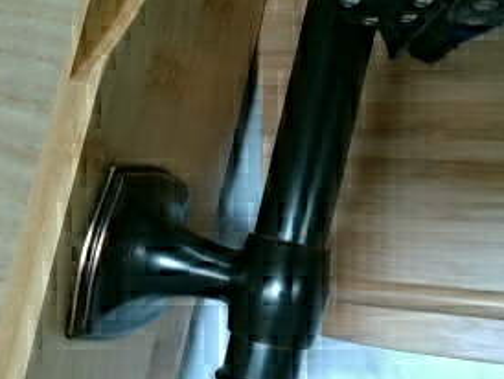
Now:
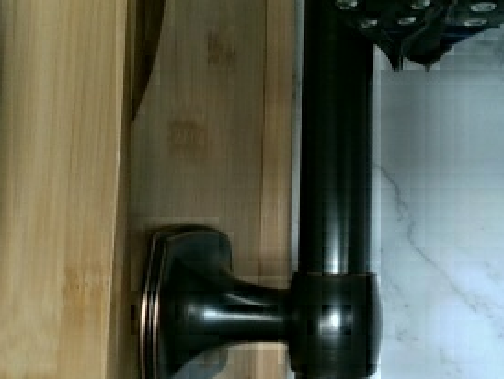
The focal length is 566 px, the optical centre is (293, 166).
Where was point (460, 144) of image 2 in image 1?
out of view
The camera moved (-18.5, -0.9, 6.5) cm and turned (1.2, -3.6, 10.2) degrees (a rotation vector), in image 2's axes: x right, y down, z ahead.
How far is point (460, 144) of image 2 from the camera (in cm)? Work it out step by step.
Match in image 1: out of view, so can't triangulate
Estimated depth ≈ 20.7 cm
